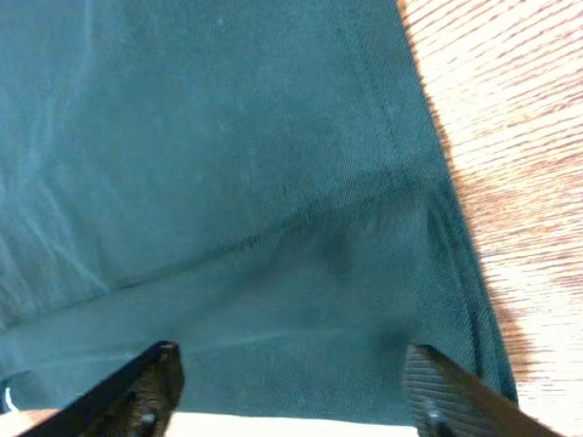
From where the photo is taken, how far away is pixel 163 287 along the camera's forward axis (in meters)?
0.23

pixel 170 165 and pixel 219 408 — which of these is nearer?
pixel 170 165

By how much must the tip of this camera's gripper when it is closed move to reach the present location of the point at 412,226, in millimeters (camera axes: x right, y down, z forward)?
(44, -32, 49)

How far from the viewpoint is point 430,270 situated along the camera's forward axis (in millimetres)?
144

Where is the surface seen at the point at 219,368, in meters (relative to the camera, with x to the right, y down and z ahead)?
(-0.040, 0.083, 0.218)

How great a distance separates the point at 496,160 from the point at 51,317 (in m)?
0.33

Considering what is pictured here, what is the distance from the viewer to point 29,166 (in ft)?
0.88

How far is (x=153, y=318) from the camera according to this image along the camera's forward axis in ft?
0.78

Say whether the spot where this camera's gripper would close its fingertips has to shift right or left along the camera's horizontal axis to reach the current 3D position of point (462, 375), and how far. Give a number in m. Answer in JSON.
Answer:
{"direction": "right", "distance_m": 0.031}

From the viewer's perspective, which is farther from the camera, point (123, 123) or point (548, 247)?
point (123, 123)

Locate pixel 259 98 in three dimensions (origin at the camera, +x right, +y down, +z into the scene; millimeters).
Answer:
(-13, -50, 163)

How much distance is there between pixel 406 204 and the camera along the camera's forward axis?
0.14 m

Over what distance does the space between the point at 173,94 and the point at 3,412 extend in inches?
16.21

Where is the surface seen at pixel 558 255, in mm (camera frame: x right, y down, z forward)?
(84, 12, 123)

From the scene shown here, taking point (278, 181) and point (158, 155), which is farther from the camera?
point (158, 155)

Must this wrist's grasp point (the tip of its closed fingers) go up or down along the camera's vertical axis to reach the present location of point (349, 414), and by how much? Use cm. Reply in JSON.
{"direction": "down", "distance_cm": 5.6}

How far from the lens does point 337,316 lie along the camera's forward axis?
172 mm

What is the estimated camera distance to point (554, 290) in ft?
0.41

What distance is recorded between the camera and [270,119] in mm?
163

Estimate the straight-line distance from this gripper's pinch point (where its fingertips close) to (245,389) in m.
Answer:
0.13

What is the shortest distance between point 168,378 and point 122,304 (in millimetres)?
180

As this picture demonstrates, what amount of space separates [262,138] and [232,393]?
0.465 ft

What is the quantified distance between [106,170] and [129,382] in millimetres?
185

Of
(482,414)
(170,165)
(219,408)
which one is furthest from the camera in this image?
(219,408)

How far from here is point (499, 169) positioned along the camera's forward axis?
0.12 m

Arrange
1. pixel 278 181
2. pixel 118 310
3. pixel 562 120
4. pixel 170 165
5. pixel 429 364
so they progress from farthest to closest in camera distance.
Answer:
pixel 118 310 → pixel 170 165 → pixel 278 181 → pixel 562 120 → pixel 429 364

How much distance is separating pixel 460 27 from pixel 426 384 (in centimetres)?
10.4
